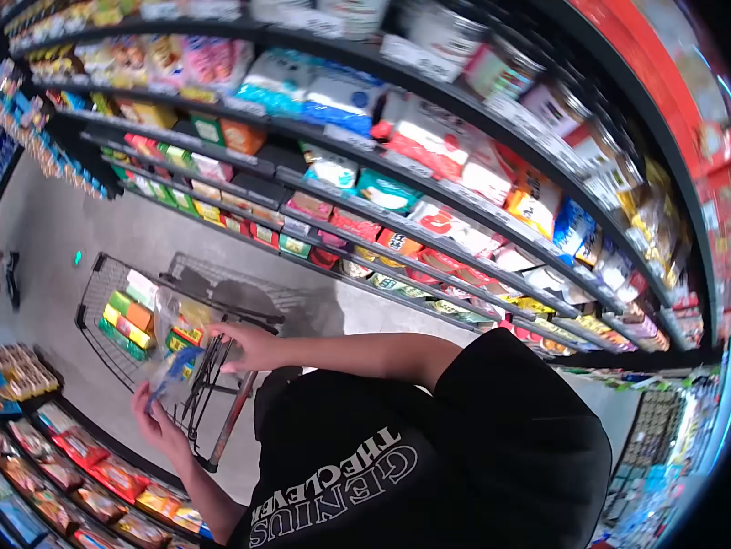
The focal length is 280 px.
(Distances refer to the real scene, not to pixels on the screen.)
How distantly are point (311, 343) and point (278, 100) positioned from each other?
44.3cm

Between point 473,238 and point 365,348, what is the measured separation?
1.526 ft

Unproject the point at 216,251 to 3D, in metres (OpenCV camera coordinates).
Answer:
(-0.799, -0.119, 1.360)

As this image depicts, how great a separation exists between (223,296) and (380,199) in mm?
1107

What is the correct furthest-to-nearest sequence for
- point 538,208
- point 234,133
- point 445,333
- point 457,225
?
point 445,333 > point 457,225 > point 234,133 > point 538,208

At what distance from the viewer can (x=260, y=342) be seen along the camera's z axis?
1.495 feet

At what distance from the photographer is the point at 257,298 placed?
4.744 feet

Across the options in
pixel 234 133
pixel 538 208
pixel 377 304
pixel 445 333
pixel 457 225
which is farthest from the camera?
pixel 445 333

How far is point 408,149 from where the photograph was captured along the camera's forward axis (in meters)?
0.451

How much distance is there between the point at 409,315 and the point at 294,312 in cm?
63.9

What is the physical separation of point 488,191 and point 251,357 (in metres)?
0.547

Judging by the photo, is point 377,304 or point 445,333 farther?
point 445,333

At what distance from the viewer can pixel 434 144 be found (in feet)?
1.435

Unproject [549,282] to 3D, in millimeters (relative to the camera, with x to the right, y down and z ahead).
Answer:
(628, 37, 806)

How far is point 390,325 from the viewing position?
61.48 inches

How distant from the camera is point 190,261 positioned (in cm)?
136.1

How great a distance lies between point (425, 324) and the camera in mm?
1658

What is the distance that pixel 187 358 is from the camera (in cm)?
37.5

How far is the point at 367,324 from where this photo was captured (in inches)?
60.63

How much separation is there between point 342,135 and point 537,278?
73.7cm

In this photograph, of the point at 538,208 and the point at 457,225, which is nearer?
the point at 538,208

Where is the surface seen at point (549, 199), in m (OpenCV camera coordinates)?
(0.405, -0.153, 0.500)

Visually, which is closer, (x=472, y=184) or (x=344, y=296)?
(x=472, y=184)
